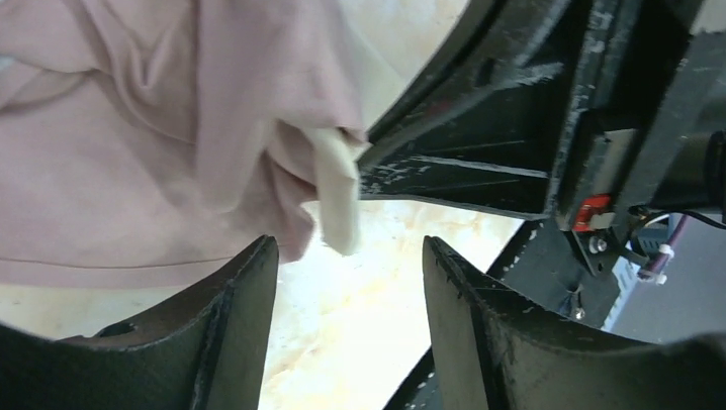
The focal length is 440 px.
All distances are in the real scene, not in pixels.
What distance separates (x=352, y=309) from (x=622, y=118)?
0.499 ft

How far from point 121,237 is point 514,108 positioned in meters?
0.15

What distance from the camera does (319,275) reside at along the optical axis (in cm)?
21.4

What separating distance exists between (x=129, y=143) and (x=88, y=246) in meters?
0.04

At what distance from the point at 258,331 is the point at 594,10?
115 millimetres

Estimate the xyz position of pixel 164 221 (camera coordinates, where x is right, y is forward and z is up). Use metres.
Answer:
(-0.080, 0.172, -0.007)

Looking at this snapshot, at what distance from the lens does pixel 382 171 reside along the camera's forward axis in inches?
6.46

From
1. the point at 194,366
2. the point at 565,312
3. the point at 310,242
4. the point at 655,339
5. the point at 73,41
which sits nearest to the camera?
the point at 194,366

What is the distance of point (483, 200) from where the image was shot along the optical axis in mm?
168

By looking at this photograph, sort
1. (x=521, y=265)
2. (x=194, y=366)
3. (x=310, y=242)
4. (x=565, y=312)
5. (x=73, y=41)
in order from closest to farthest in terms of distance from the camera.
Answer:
(x=194, y=366) → (x=73, y=41) → (x=310, y=242) → (x=521, y=265) → (x=565, y=312)

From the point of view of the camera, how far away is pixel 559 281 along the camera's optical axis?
32.3 cm

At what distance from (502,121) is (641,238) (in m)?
0.31

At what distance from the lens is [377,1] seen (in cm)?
22.8

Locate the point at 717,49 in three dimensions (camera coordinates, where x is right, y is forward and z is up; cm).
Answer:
(7.6, 9.5, 3.4)

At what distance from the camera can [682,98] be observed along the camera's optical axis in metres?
0.11

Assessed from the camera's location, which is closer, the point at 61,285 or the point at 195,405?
the point at 195,405

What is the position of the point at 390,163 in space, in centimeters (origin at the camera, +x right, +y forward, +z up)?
(1.0, 16.1, 1.5)

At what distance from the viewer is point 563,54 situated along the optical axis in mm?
116

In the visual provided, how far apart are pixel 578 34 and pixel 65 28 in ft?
0.54

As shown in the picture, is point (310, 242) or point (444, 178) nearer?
point (444, 178)

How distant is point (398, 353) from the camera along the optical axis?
24.4cm

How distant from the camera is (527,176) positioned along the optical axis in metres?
0.16
